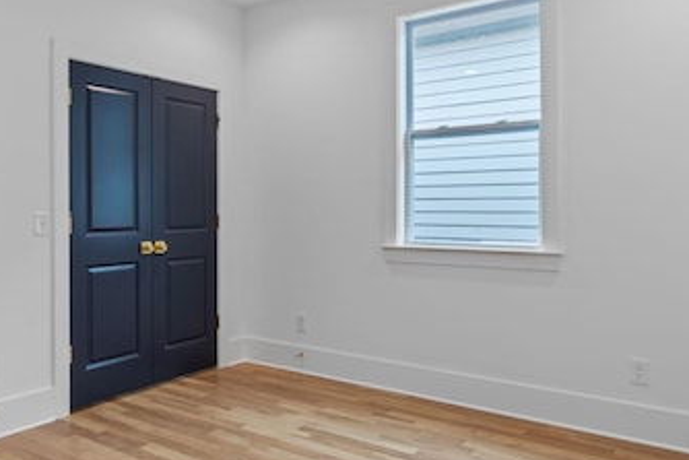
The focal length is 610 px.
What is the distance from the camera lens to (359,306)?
4.22 m

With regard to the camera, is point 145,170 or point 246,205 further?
point 246,205

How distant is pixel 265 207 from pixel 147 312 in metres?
1.23

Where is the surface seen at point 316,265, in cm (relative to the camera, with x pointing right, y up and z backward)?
(-22, -25, -442)

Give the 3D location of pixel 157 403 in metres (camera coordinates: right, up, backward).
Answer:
(-1.17, -1.07, -3.69)

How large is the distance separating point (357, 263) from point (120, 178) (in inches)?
66.3

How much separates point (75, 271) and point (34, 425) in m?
0.89

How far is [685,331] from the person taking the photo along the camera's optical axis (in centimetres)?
318

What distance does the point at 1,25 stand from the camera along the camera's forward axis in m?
3.07

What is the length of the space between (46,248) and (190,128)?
4.56 ft

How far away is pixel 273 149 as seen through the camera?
4600mm

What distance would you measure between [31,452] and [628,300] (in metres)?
3.13

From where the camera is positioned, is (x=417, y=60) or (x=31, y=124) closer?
(x=31, y=124)

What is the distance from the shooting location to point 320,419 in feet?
11.4

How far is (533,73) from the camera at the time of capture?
3.64 metres

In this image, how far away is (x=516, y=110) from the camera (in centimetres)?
370

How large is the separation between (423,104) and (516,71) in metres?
0.62

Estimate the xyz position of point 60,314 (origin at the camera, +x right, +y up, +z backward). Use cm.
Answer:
(-166, -49, -340)

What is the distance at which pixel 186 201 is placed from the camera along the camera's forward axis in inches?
168

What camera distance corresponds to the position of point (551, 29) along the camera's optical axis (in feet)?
11.4

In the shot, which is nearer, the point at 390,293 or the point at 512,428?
the point at 512,428

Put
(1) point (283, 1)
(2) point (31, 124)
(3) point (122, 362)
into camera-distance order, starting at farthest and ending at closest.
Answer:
1. (1) point (283, 1)
2. (3) point (122, 362)
3. (2) point (31, 124)

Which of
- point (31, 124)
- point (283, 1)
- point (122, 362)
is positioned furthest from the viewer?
point (283, 1)
